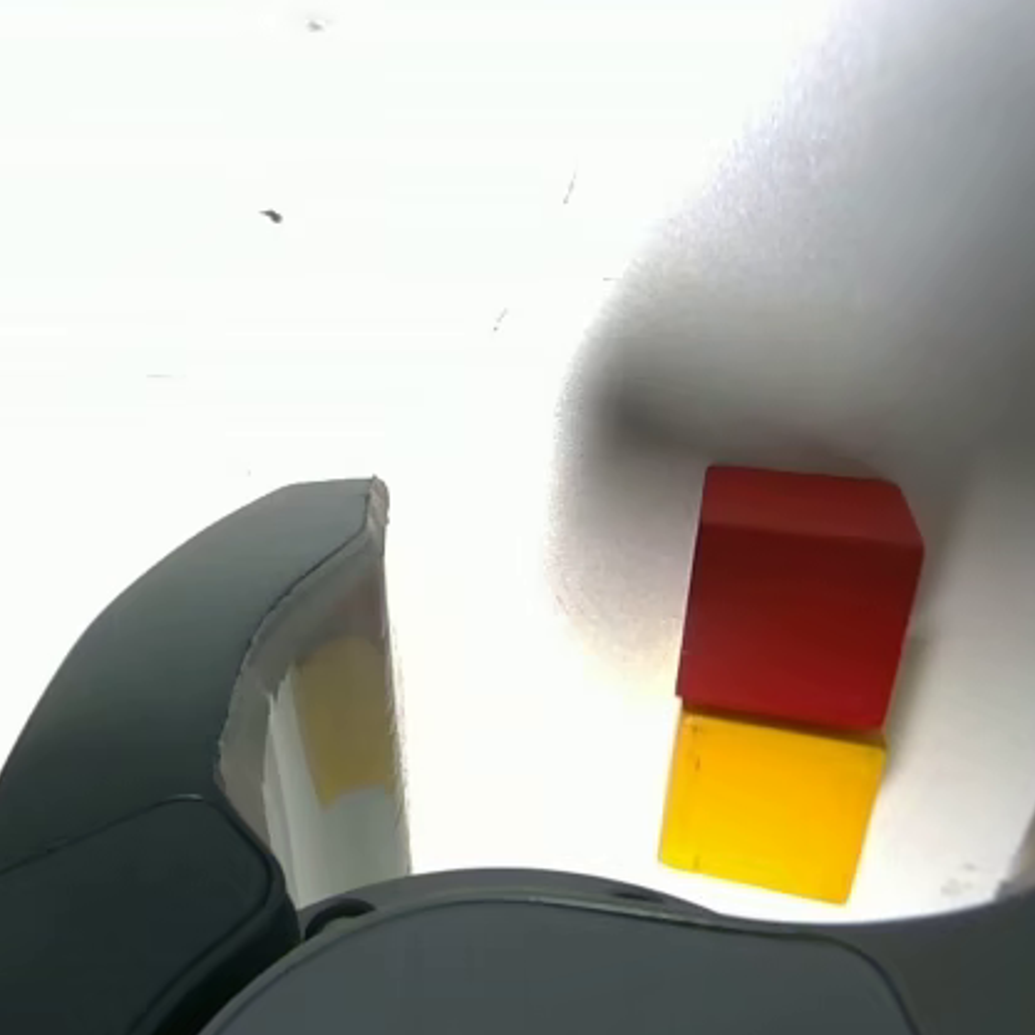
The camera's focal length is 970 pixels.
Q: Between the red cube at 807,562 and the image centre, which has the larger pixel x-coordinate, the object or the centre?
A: the object
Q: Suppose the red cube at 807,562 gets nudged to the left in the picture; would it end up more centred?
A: yes
